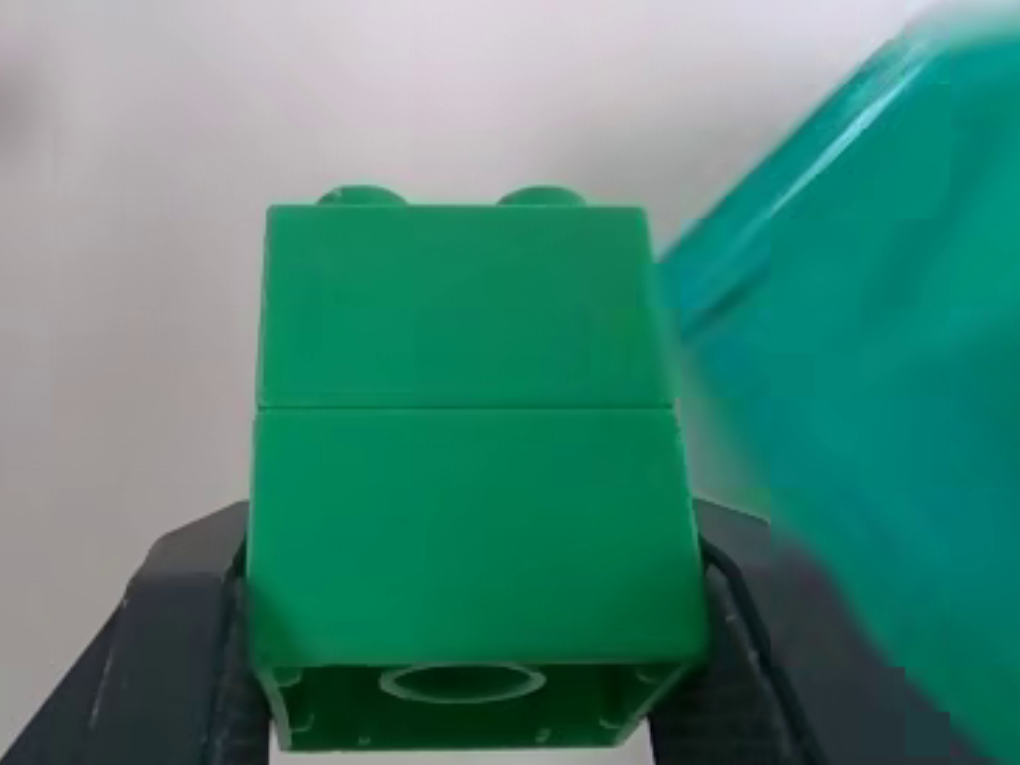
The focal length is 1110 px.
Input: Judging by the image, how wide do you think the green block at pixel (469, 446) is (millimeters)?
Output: 32 mm
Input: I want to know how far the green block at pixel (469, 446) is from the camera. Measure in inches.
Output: 3.3 in
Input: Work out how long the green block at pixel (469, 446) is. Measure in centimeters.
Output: 4.7 cm
